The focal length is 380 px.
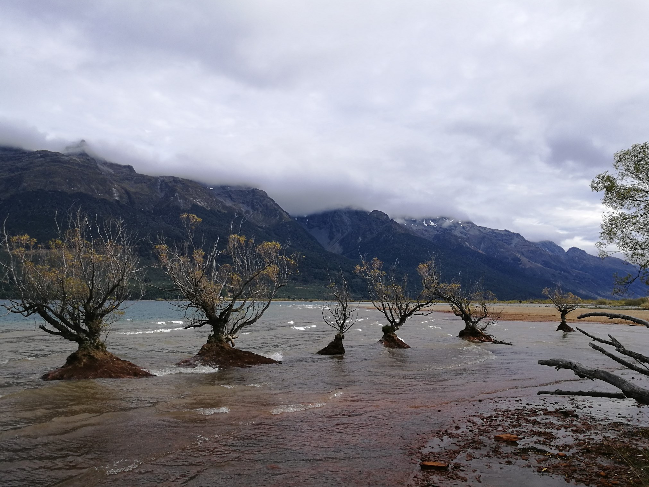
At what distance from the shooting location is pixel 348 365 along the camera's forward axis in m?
24.9

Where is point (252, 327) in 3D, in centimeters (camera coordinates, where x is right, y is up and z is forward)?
(-1102, -1299, 5880)

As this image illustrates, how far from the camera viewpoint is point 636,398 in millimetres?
6754

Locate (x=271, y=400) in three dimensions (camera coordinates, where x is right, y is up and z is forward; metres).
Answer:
(-2.17, -6.43, 15.62)

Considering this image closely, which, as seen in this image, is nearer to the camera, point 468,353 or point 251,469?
point 251,469

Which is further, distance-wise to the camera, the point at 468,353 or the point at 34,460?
the point at 468,353

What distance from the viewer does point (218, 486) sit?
7960 millimetres

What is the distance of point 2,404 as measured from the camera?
14423mm

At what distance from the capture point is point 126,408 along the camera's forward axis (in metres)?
14.0

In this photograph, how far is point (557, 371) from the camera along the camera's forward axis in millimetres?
21374

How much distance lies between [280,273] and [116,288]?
10.3m

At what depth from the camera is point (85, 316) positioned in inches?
763

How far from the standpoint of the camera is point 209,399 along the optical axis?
15.6 metres

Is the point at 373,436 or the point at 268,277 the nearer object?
the point at 373,436

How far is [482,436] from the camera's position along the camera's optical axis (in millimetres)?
10601

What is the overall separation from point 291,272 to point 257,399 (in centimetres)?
1142

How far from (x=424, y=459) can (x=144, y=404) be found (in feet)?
35.6

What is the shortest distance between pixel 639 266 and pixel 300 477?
1313cm

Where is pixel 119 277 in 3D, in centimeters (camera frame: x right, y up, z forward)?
(-1100, -183, 2044)

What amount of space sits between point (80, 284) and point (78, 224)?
340cm

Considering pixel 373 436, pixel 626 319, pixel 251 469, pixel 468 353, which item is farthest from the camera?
pixel 468 353

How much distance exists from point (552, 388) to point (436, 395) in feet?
17.3

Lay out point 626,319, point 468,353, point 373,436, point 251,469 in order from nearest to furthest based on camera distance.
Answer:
1. point 626,319
2. point 251,469
3. point 373,436
4. point 468,353
